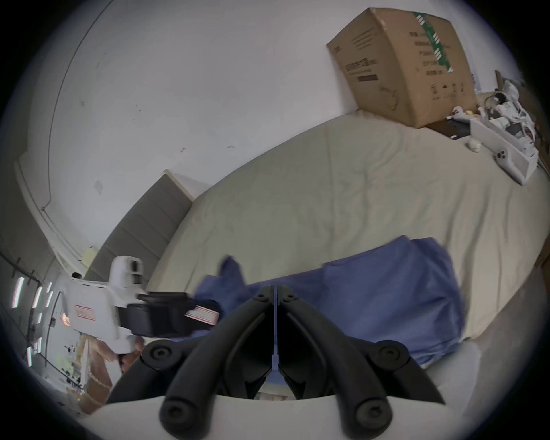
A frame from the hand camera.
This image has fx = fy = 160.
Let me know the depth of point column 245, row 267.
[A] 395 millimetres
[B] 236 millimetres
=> A
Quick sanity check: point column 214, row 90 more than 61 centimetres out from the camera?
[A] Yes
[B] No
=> A
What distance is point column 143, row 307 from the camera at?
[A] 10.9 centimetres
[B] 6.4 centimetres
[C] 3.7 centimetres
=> A
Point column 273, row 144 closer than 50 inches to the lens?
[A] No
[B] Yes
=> B
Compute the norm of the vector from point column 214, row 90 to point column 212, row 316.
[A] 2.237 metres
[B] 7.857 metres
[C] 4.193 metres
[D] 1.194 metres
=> D
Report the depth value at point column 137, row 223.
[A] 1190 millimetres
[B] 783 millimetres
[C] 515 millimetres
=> B
